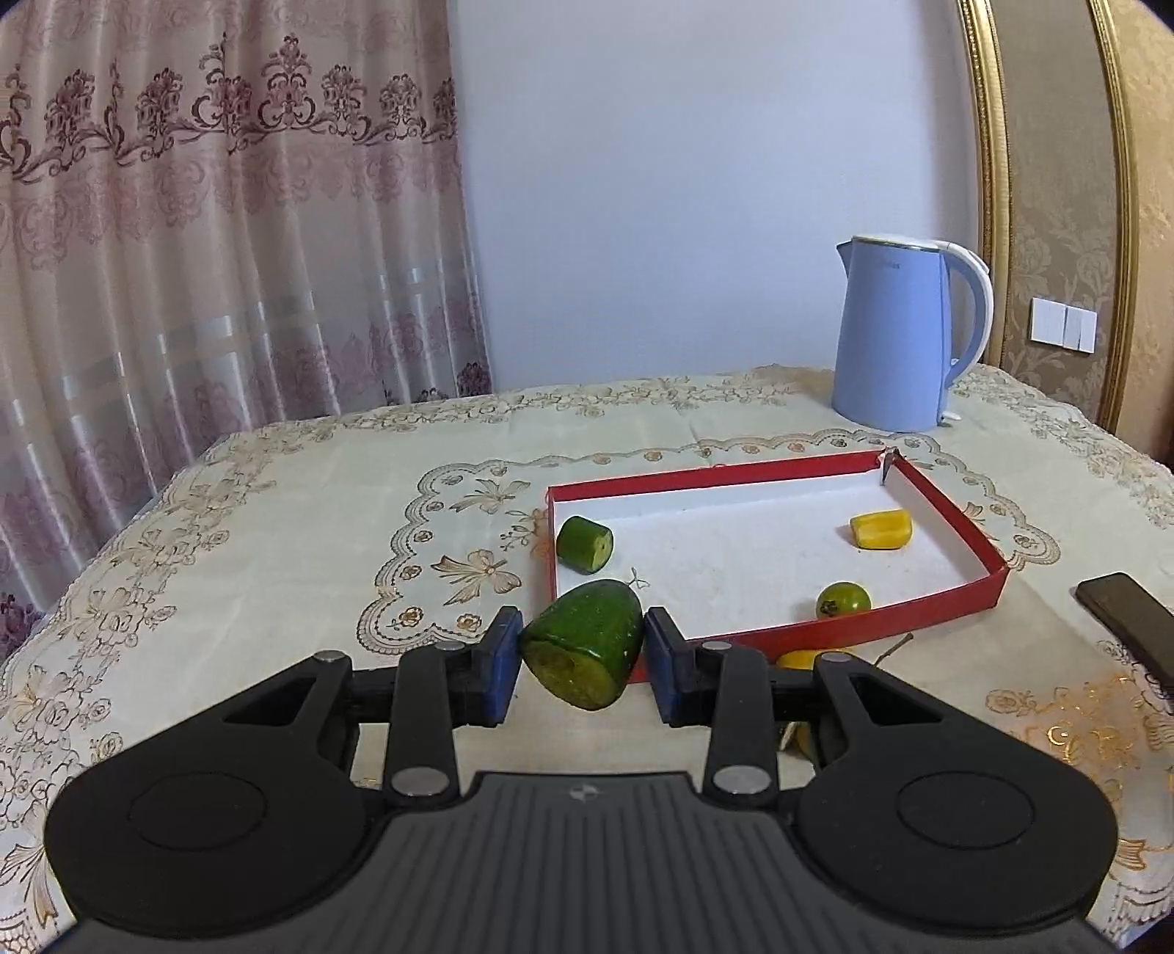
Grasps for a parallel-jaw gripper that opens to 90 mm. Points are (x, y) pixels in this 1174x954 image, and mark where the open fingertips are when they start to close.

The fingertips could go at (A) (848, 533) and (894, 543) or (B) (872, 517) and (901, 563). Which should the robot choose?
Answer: B

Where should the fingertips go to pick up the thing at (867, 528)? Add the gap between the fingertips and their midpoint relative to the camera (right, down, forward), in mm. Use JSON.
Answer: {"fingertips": [[839, 534], [916, 542]], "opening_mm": 67, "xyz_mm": [232, 39, 387]}

